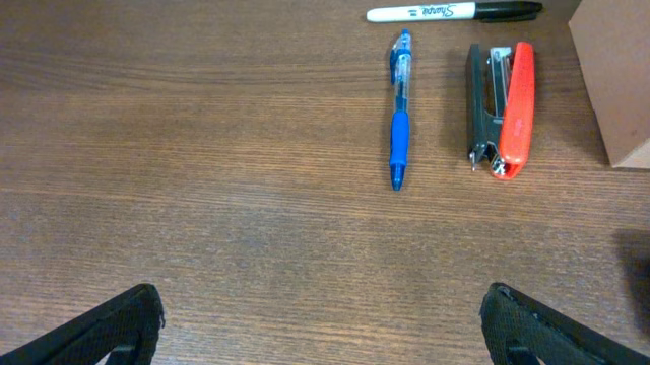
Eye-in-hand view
> Is the gap between the fingertips and the blue pen at [400, 54] smaller than 46 centimeters? Reply YES or NO.
YES.
> how far till the fingertips are even with the orange-and-black stapler at [502, 102]
13.8 centimeters.
> to reach the orange-and-black stapler at [502, 102] do the jaws go right? Reply YES or NO.
YES.
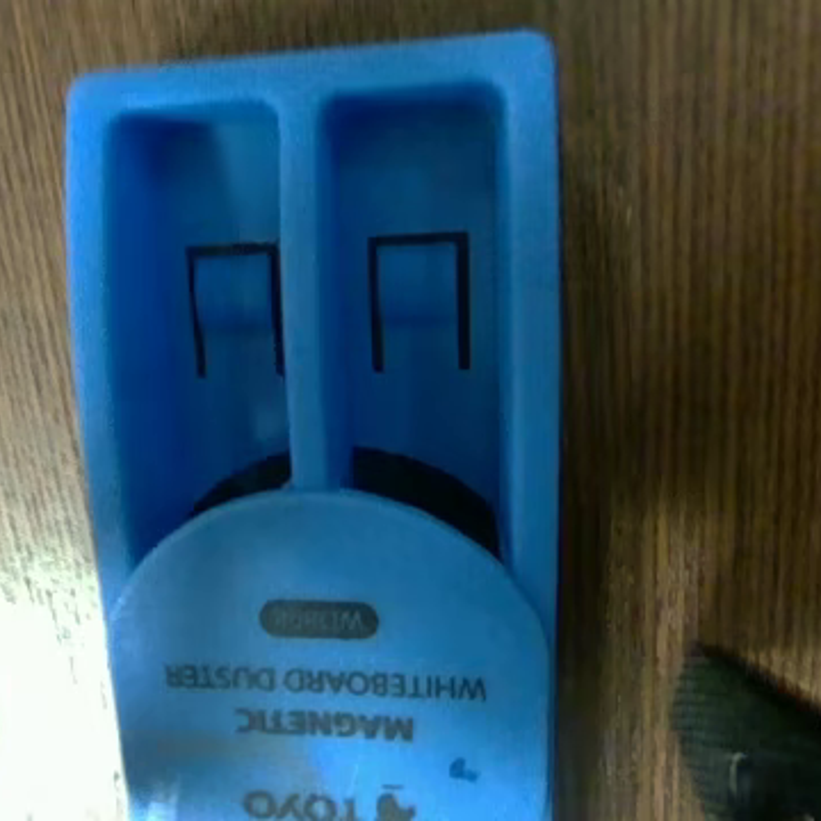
> Is the gap between the fingertips and the blue case at [311, 192] smaller than 3 centimeters? Reply YES or NO.
NO.
